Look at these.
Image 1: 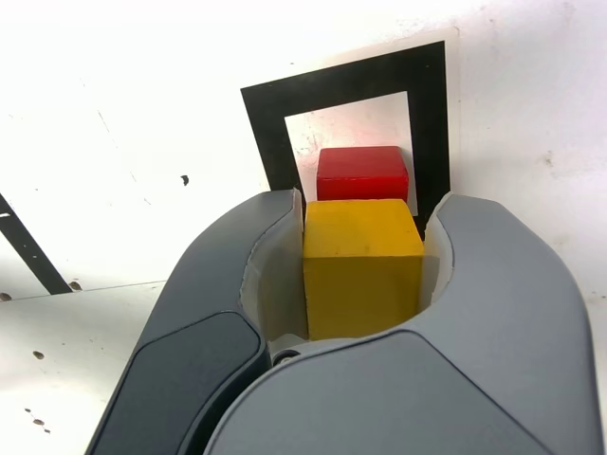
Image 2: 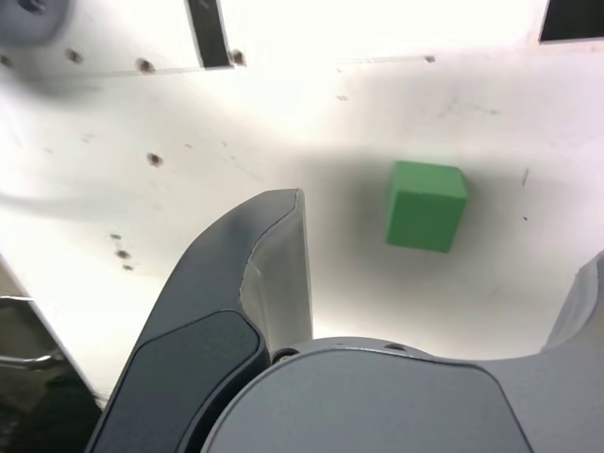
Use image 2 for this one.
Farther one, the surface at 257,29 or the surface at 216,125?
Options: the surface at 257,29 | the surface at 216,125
the surface at 216,125
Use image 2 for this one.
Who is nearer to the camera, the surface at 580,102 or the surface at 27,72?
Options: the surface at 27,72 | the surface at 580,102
the surface at 580,102
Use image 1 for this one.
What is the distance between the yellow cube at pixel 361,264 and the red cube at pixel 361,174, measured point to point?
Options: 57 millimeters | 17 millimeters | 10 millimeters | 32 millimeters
57 millimeters
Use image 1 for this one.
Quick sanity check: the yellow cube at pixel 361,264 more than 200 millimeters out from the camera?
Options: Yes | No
No
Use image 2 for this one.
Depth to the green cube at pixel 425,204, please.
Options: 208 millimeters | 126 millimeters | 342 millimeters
208 millimeters
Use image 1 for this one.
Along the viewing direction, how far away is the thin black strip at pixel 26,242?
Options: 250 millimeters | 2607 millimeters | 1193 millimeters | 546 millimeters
250 millimeters
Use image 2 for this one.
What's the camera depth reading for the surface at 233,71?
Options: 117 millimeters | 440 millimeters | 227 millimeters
227 millimeters
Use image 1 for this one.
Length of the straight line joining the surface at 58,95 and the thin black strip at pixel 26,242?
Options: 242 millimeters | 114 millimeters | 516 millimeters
114 millimeters
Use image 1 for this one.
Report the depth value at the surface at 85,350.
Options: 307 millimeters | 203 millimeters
307 millimeters
